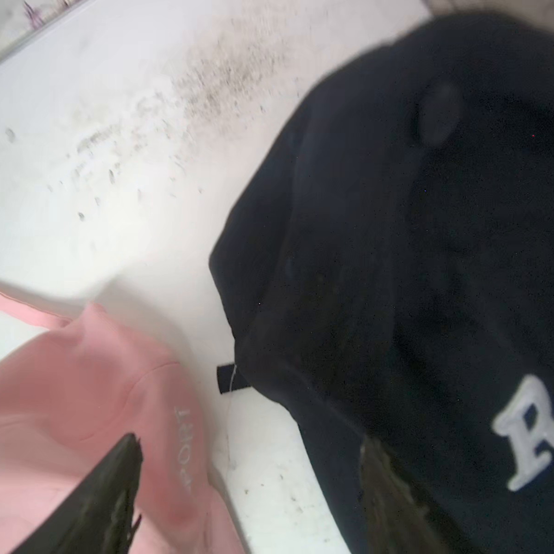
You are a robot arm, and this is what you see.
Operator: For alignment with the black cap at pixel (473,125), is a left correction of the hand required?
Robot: nope
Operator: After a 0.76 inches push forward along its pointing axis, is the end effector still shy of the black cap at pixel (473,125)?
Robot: yep
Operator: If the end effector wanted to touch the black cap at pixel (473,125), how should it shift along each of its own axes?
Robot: right 2.6 inches, up 3.3 inches, forward 1.5 inches
